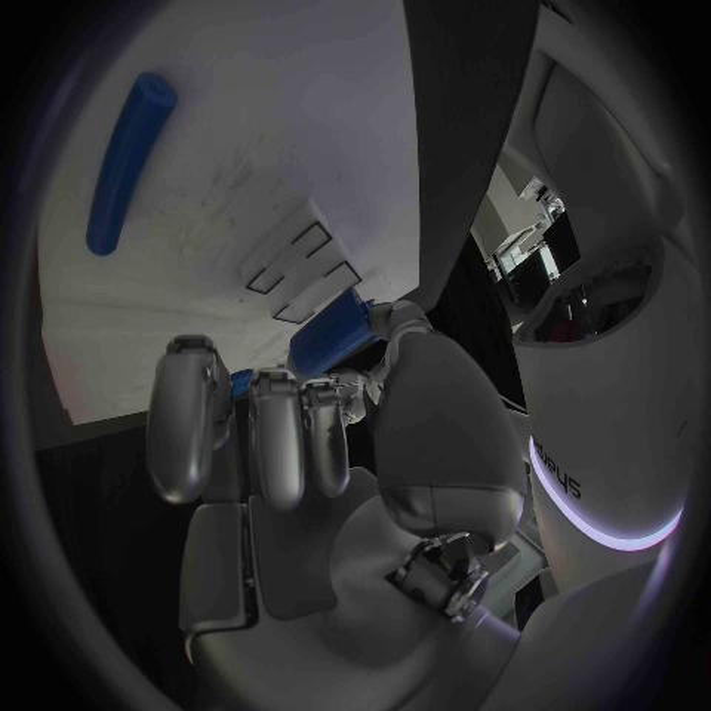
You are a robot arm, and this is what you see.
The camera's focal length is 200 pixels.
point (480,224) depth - 109 cm
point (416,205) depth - 13 cm
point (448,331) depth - 125 cm
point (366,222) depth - 13 cm
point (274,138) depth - 6 cm
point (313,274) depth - 13 cm
